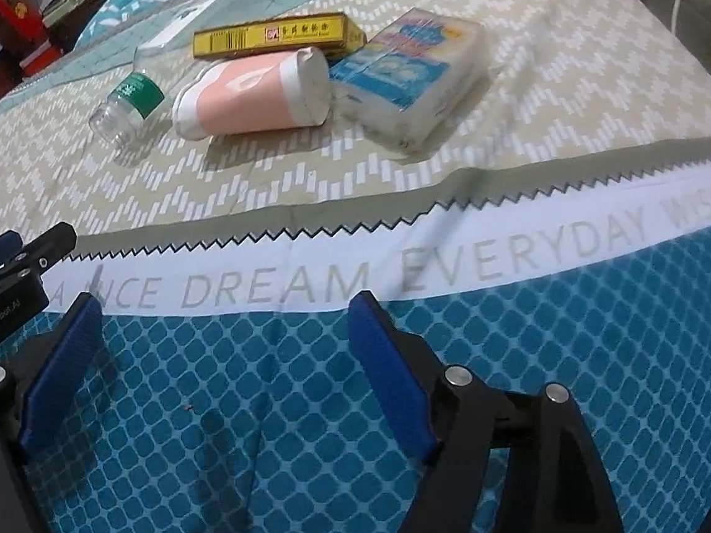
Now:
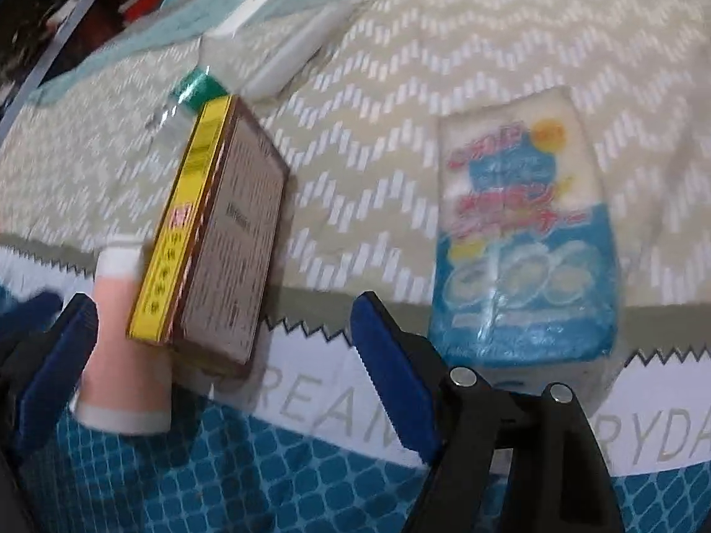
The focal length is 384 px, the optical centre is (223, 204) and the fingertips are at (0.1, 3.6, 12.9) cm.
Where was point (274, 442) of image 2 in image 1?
[249, 326]
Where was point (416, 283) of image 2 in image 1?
[333, 187]
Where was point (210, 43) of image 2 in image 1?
[143, 54]
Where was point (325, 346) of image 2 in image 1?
[272, 243]
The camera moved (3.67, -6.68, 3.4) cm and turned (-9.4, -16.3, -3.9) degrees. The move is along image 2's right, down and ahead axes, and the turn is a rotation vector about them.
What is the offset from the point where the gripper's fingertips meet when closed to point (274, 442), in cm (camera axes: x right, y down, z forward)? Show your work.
Match in image 1: (249, 326)
Lens distortion: too large to triangulate
Depth by eye ≈ 13.5 cm
Right of the camera ≈ 2.1 cm
Down from the camera ≈ 9.8 cm
From the fingertips = (right, down, depth) − fingertips = (2.1, 9.8, 13.5) − (0.1, 3.6, 12.9) = (2.0, 6.2, 0.6) cm
Between the fingers? no
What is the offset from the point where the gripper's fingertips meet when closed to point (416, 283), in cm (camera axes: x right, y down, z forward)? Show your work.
Match in image 1: (333, 187)
Lens distortion: large, but it has little effect on this depth
Without the rotation = (333, 187) rotated by (9.4, 16.3, 3.9) degrees = (473, 128)
Shift in y = 128 − 283 = -155 px
Pixels from centre = 128 − 204 = -76 px
Depth = (focal length × move down − pixels from centre × move ahead) ÷ shift = (384 × (-6.68) − (-76) × 3.4) ÷ (-155) = (-2565.12 − (-258.4)) ÷ (-155) = -2306.72 ÷ (-155) = 14.9 cm
Right of the camera ≈ 8.4 cm
Down from the camera ≈ 3.4 cm
From the fingertips = (right, down, depth) − fingertips = (8.4, 3.4, 14.9) − (0.1, 3.6, 12.9) = (8.3, -0.2, 2.0) cm
Between the fingers? no
